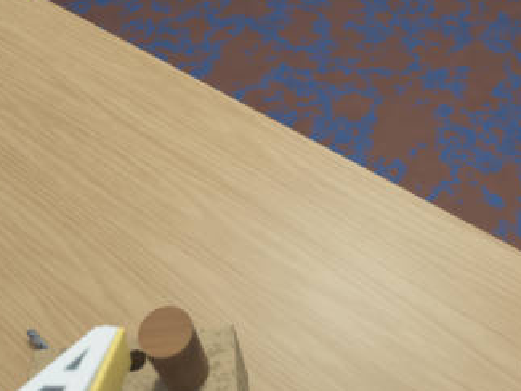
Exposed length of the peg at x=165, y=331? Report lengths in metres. About 0.04 meters.
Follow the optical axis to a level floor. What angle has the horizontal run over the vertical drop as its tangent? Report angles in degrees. About 38°.
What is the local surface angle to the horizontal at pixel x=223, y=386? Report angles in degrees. About 0°.
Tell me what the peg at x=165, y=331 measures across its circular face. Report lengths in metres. About 0.02 meters.
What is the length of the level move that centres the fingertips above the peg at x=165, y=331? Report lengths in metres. About 0.07 meters.
